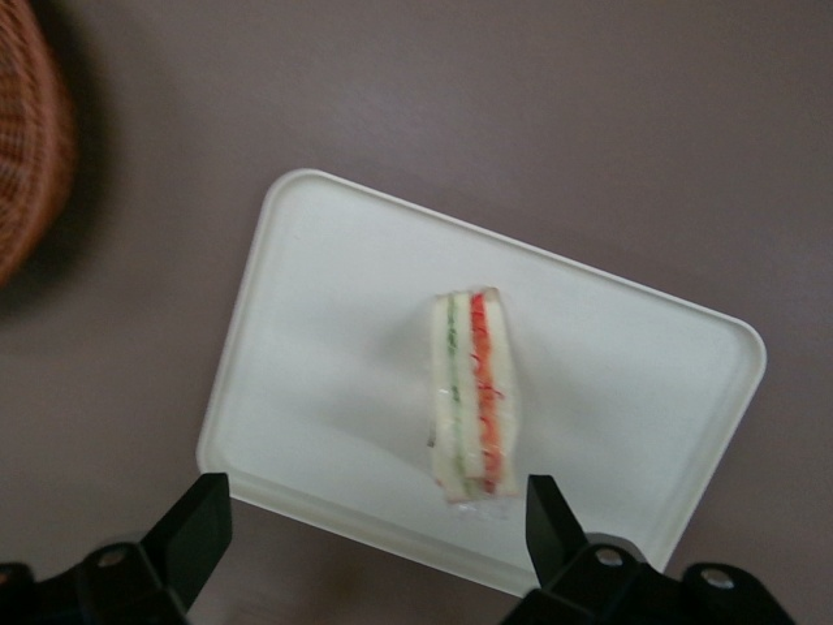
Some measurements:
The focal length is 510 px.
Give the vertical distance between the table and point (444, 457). 84 mm.
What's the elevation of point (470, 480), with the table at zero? 96 mm.
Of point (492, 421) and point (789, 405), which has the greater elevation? Point (492, 421).
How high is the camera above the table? 369 mm.
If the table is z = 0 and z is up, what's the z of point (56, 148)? 56 mm.
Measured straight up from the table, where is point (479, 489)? 99 mm.
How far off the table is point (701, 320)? 0 mm.
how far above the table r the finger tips 219 mm.
